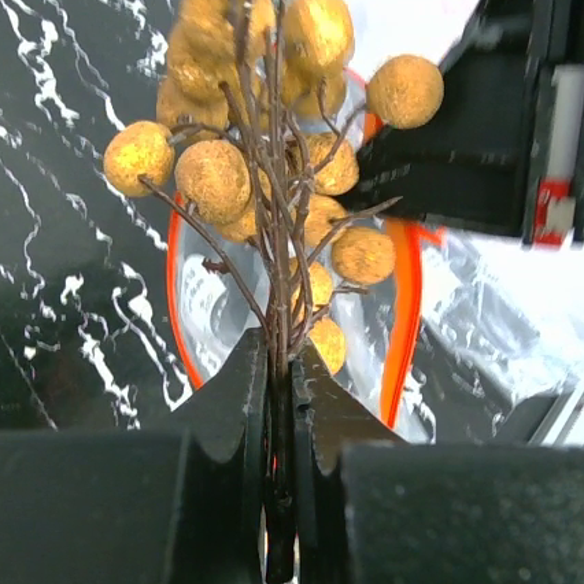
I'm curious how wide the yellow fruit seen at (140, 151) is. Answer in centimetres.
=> 2.1 cm
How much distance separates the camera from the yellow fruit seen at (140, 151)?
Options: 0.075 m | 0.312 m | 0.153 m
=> 0.153 m
